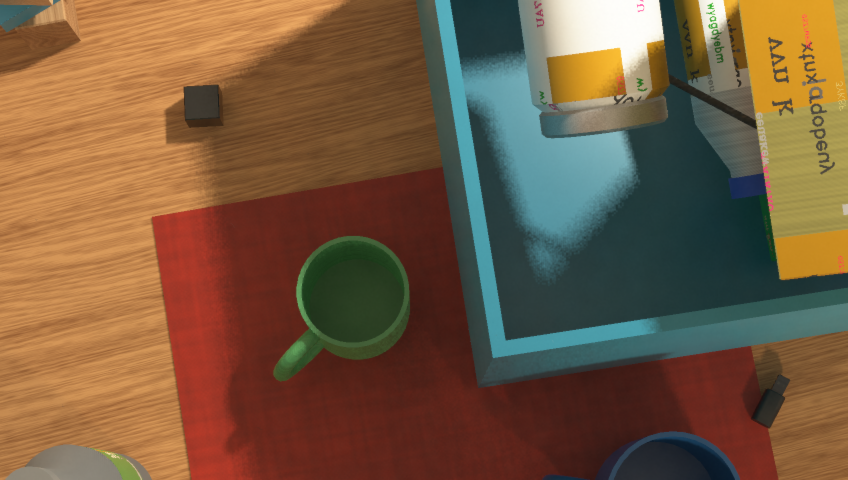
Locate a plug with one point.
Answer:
(771,402)

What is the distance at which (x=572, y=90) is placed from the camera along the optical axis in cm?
92.0

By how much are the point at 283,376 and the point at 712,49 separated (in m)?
0.335

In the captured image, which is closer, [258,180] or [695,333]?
[695,333]

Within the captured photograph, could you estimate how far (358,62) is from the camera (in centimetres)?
113.8

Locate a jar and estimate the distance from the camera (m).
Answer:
(595,64), 0.914 m

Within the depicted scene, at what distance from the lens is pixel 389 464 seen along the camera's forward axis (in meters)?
1.093

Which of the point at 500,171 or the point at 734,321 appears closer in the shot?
the point at 734,321

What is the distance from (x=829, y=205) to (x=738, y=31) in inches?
9.72

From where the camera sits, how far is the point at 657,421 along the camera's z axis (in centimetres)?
109.9

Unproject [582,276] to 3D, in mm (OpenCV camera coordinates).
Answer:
(106, 24, 1111)

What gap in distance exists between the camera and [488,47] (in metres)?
1.136

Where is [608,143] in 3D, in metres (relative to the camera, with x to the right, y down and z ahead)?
(0.125, -0.065, 1.126)

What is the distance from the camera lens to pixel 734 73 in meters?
1.021

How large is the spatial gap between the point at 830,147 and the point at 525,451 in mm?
373

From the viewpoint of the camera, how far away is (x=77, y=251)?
1117 millimetres

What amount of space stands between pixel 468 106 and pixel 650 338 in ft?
0.895

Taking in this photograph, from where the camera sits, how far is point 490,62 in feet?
3.722
